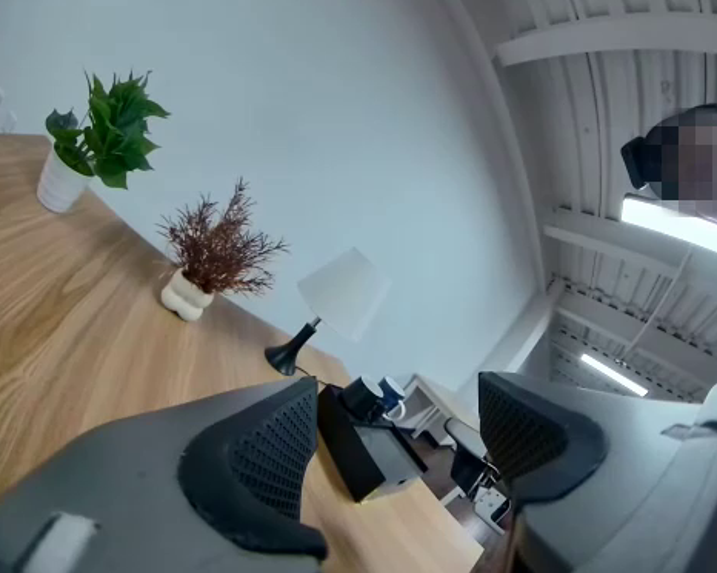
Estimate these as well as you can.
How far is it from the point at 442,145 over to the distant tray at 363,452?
1457 mm.
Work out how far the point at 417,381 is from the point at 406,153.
1780 mm.
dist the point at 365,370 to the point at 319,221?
1076 mm.
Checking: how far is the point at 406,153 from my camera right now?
1101 mm.
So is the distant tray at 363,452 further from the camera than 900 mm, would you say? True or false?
False.
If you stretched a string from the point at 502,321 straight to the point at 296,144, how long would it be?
2481 mm.
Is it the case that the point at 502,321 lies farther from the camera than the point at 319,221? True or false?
True.
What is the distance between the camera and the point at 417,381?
1939 mm.
